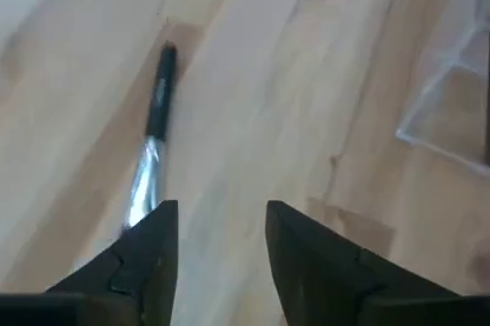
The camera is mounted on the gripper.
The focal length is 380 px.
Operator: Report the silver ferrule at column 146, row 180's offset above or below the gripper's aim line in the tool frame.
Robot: down 0.028m
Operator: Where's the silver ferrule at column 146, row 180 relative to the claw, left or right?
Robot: left
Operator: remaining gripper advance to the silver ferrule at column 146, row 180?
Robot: approximately 0.091m
